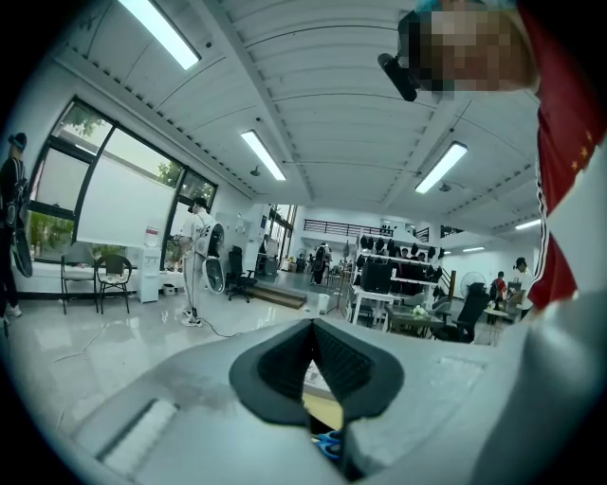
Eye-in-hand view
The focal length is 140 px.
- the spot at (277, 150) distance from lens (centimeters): 212.3
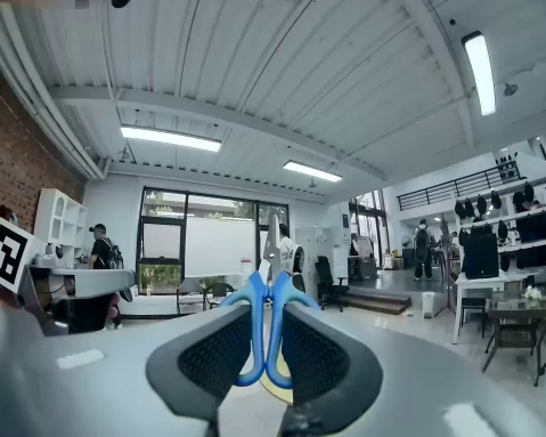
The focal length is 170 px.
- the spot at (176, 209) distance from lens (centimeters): 327.6
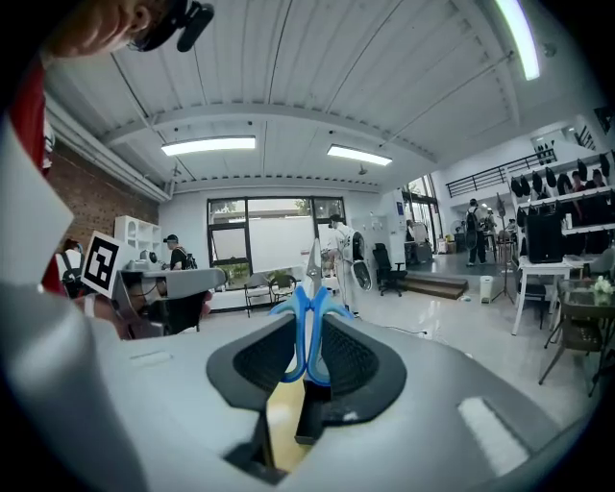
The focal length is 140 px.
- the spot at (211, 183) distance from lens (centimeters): 264.5
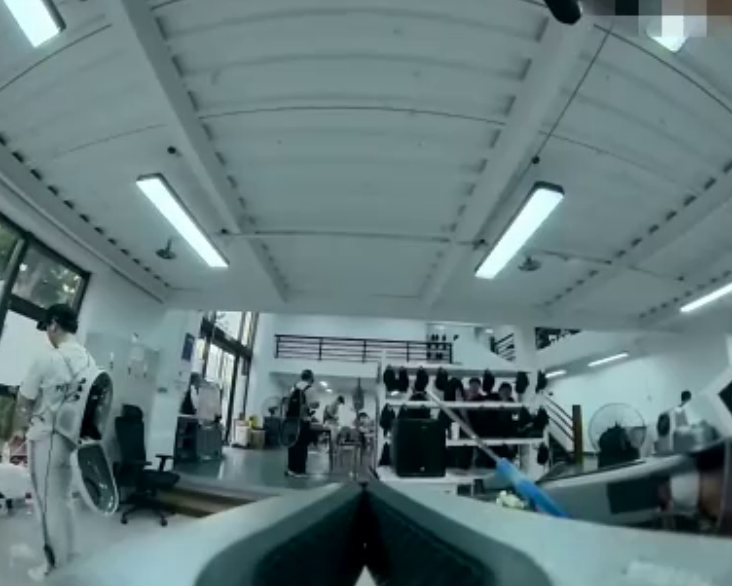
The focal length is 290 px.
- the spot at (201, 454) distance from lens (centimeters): 367.0
